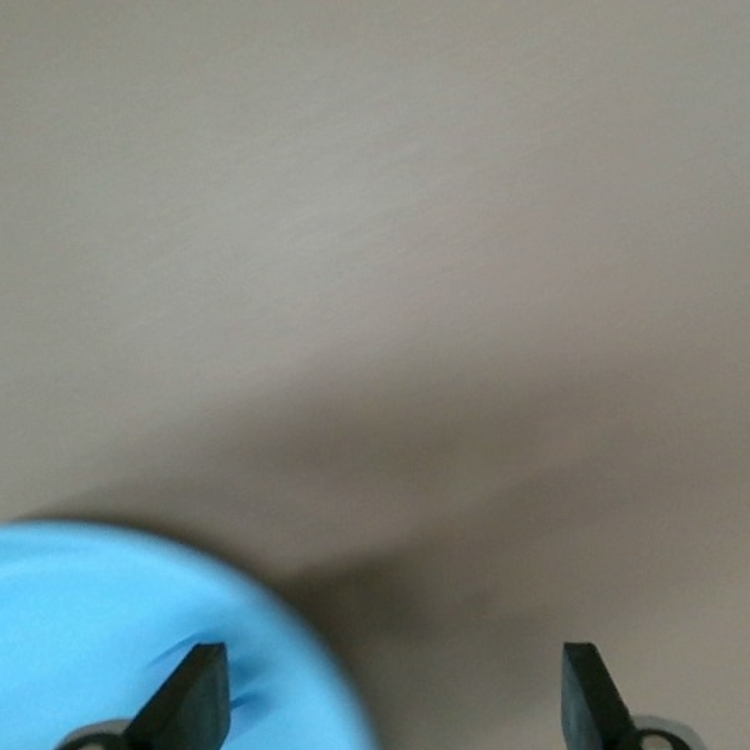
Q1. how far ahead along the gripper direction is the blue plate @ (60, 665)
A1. Approximately 1.7 in

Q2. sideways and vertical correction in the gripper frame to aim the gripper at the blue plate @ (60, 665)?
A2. Left by 4.4 in / down by 0.9 in

